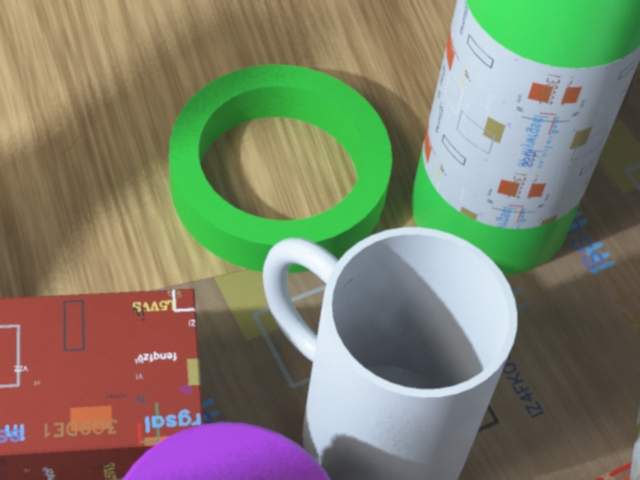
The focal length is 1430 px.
<question>Please estimate how far the point at (517, 464) lies from the mug seen at (404, 337). Use cm. Round it. Number only.</question>
<answer>7</answer>
<question>Please estimate how far the point at (362, 102) lies from the point at (570, 185). Use cm. Round it. Number only.</question>
<answer>12</answer>
<question>Please estimate how far the point at (599, 180) lies from the point at (409, 371). Use cm. Round it. Number only.</question>
<answer>15</answer>
<question>Please estimate how far the point at (612, 74) lies from the point at (169, 34). Use cm. Round it. Number only.</question>
<answer>26</answer>
<question>How big is the depth gap between the point at (169, 34) and the point at (517, 464), in cm? Round it. Number only.</question>
<answer>11</answer>
